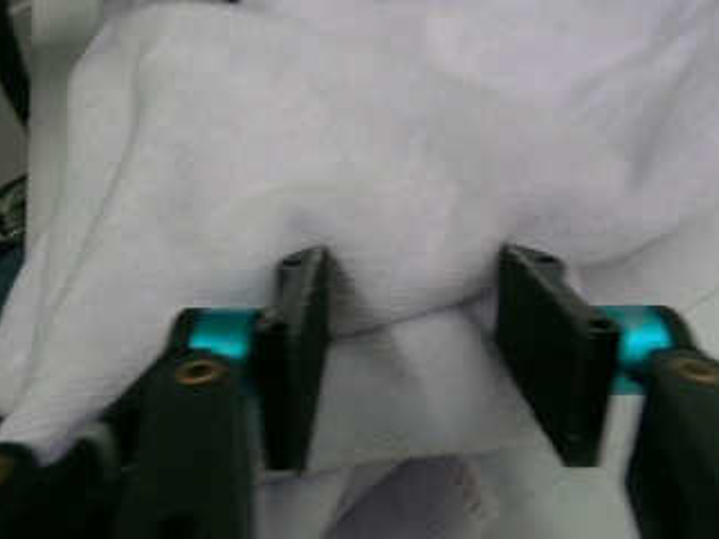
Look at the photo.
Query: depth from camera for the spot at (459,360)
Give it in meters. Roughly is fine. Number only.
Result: 0.10
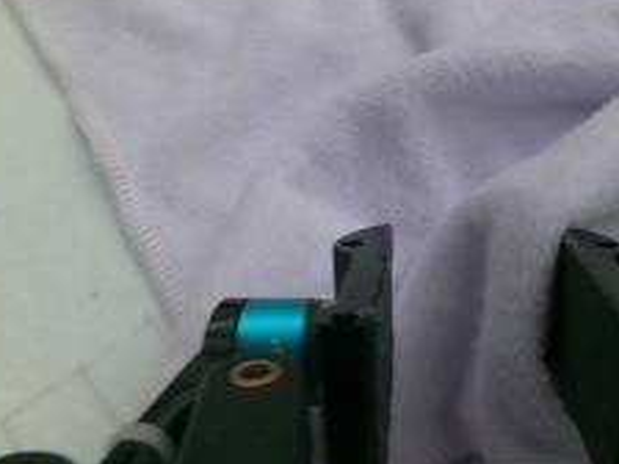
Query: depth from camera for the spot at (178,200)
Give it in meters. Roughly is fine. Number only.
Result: 0.19
